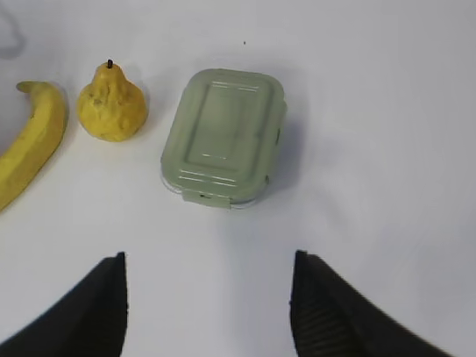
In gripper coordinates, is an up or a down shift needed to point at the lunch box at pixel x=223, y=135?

In the gripper's own frame, pointing straight at the lunch box at pixel x=223, y=135 requires the gripper to move down.

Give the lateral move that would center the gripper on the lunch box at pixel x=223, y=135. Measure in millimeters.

Relative to the jaws, the side-to-side position of the lunch box at pixel x=223, y=135 is 20 millimeters right.

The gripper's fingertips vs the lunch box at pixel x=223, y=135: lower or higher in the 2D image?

The gripper's fingertips are lower in the 2D image.

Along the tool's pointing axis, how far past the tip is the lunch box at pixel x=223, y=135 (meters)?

Ignoring sideways offset, the lunch box at pixel x=223, y=135 is ahead of the fingertips along the gripper's pointing direction by 0.293 meters.

